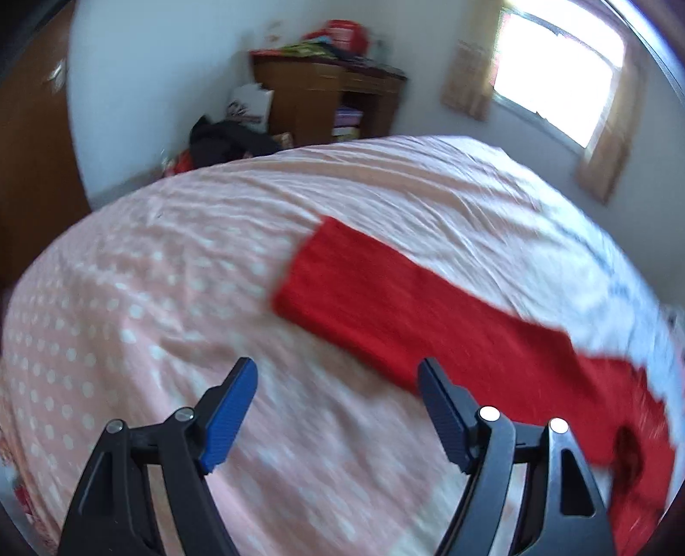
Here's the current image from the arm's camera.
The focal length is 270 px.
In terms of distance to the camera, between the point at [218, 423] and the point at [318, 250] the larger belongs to the point at [318, 250].
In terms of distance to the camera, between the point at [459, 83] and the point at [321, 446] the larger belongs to the point at [459, 83].
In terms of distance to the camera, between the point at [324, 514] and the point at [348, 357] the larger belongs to the point at [348, 357].
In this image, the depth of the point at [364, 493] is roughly 8.9 cm.
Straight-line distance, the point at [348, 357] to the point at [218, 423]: 8.2 cm.
